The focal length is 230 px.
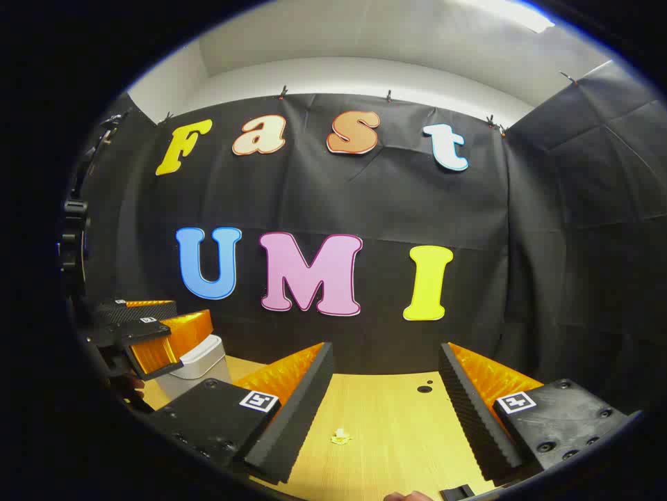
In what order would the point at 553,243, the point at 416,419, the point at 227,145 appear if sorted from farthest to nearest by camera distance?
the point at 227,145
the point at 553,243
the point at 416,419

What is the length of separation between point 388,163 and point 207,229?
0.790 meters

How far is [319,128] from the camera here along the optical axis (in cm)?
85.4

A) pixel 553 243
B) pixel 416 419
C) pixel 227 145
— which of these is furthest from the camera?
pixel 227 145

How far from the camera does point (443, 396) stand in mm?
554

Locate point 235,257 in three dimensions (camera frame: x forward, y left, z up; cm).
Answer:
(79.4, 38.1, -2.8)

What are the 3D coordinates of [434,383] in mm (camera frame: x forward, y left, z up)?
(665, -368, -602)

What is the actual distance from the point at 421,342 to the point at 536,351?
0.502 metres

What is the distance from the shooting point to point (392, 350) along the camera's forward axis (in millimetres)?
769

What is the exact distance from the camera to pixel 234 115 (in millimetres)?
820

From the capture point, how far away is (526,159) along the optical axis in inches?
27.47

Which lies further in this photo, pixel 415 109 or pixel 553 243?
pixel 415 109

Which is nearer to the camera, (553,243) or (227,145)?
(553,243)

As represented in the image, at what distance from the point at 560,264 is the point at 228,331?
1.350m

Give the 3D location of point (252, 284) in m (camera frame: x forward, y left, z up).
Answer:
(0.792, 0.311, -0.141)

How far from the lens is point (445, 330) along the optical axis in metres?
0.746

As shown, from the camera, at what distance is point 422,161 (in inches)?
32.47

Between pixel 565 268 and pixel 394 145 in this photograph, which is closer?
pixel 565 268

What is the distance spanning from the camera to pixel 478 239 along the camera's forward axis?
753 millimetres

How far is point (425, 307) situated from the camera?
74.9cm

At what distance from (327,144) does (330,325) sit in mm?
822

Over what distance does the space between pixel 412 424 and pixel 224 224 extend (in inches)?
39.65

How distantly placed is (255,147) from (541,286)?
4.350 ft
